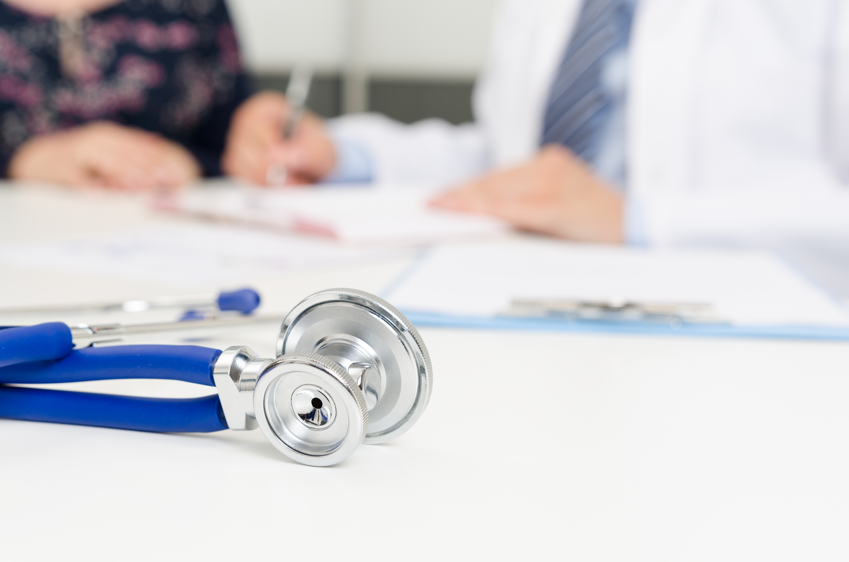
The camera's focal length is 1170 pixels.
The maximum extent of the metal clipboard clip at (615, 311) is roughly 10.1 cm.
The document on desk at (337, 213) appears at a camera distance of 79.5 cm.
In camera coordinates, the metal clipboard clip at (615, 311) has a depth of 54.2 cm.
